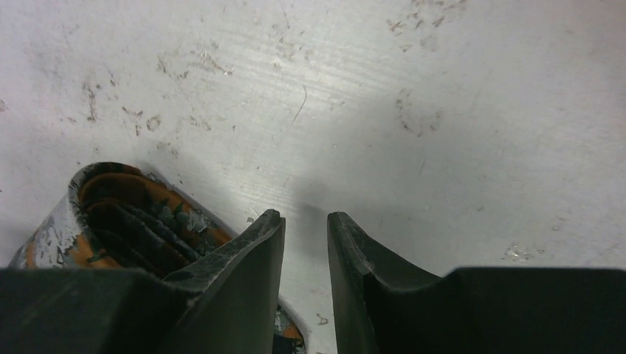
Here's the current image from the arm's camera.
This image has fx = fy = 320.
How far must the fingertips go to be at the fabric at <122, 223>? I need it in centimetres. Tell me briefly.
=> Around 9.9 centimeters to the fabric at <122, 223>.
